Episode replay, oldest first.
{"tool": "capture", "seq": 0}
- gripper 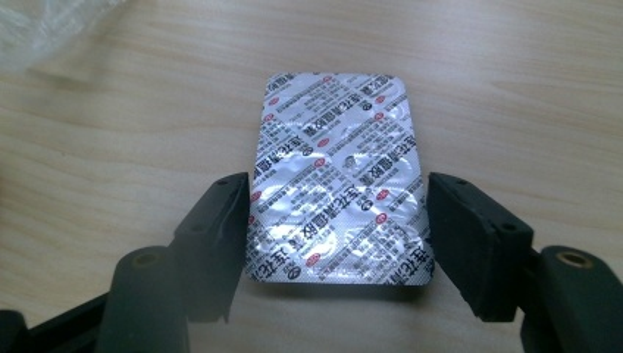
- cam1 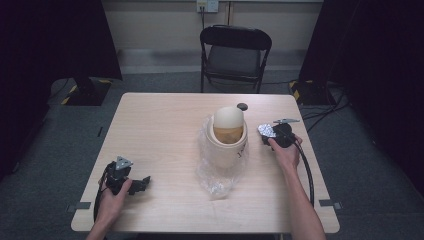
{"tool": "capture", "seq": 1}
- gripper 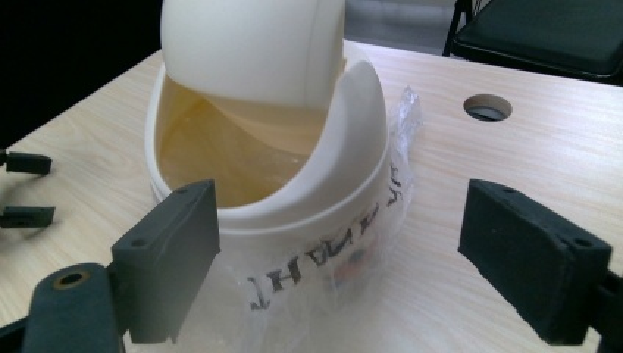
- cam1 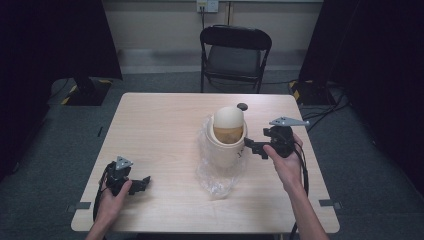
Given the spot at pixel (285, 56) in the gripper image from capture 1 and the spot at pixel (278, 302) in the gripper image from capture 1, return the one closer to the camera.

The closer one is the spot at pixel (285, 56) in the gripper image from capture 1.

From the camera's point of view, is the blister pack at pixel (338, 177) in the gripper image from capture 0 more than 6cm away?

Yep

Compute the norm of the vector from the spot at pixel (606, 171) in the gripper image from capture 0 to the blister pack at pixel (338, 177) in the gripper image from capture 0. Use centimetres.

Roughly 11.7cm.

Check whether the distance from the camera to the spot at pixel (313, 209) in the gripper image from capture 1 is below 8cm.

Nope

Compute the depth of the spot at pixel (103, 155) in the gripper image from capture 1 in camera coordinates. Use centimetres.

Roughly 41.0cm from the viewpoint.

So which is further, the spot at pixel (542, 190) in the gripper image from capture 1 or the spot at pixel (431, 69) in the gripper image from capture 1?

The spot at pixel (431, 69) in the gripper image from capture 1 is the more distant one.

